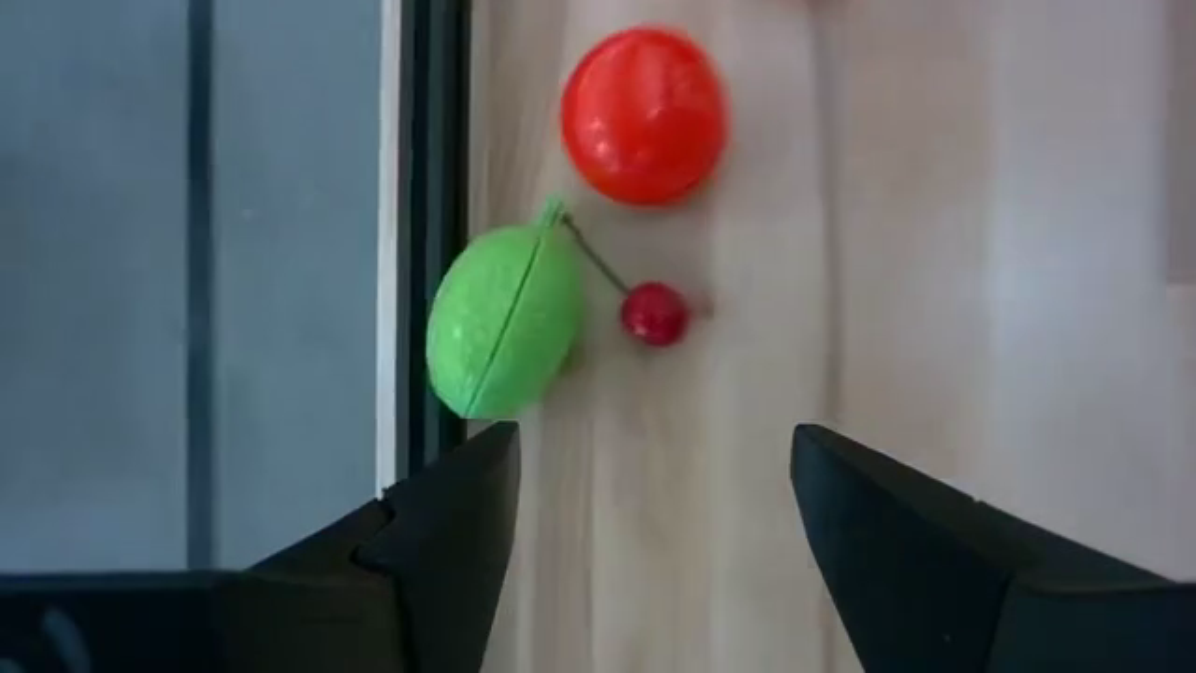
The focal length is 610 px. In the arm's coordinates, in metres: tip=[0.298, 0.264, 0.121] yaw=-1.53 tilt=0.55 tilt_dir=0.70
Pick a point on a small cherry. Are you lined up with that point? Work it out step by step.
Small cherry: at (653, 313)
Going straight down, the gripper lands at: (744, 419)
Offset right in the image ~ -0.027 m
Offset up in the image ~ 0.037 m
Image right, in the arm's axes = (cos(yaw), sin(yaw)) = (cos(-1.53), sin(-1.53)) = (0.041, -0.999)
Image up, in the arm's axes = (-sin(yaw), cos(yaw)) = (0.999, 0.041)
Move = offset right * image right + offset up * image up = -0.027 * (0.041, -0.999) + 0.037 * (0.999, 0.041) = (0.036, 0.028) m
Goal = tip + move = (0.298, 0.264) + (0.036, 0.028) = (0.334, 0.292) m
Length of the move = sqrt(0.036**2 + 0.028**2) = 0.046 m
Lined up (within 0.02 m)? 0.046 >= 0.02, so no
